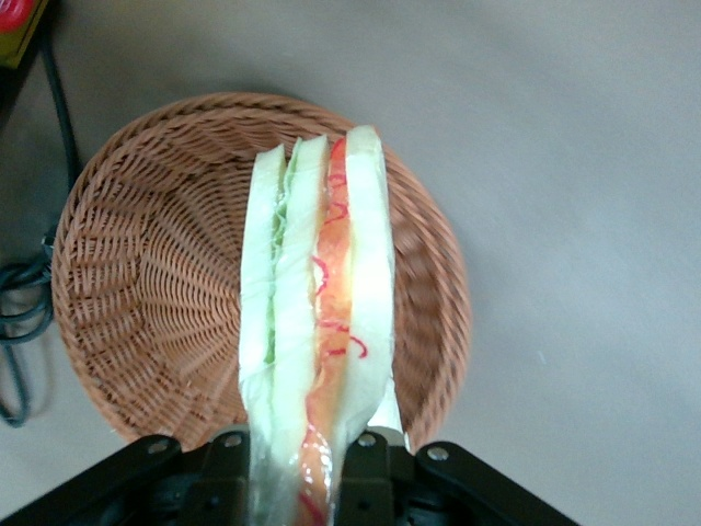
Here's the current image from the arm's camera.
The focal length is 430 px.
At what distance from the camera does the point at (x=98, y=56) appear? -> 31.3 cm, roughly.
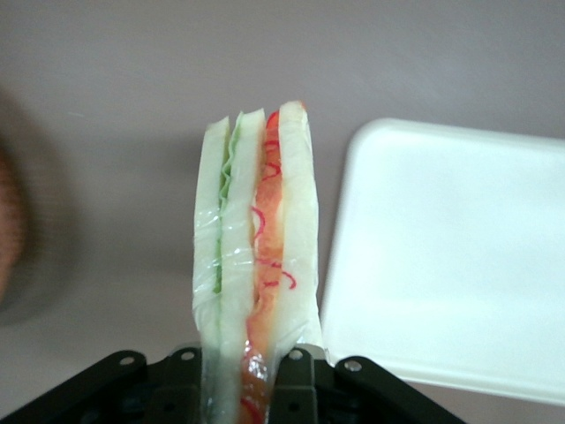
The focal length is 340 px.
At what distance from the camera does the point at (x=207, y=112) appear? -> 31.8 cm, roughly.
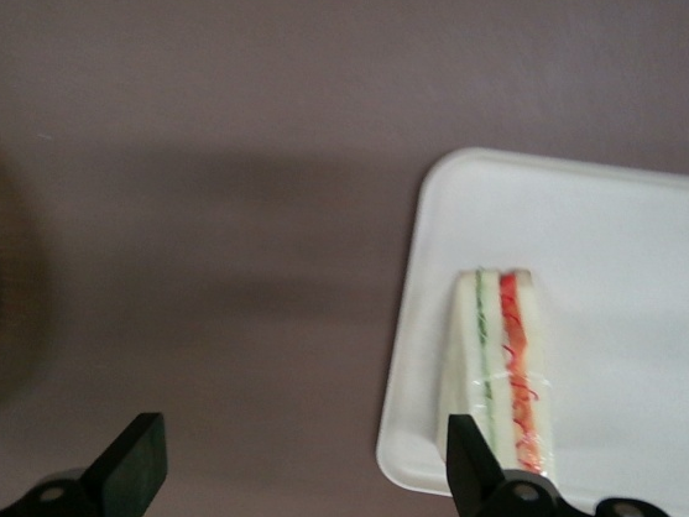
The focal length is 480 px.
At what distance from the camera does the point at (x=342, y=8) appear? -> 30.0 cm, roughly.
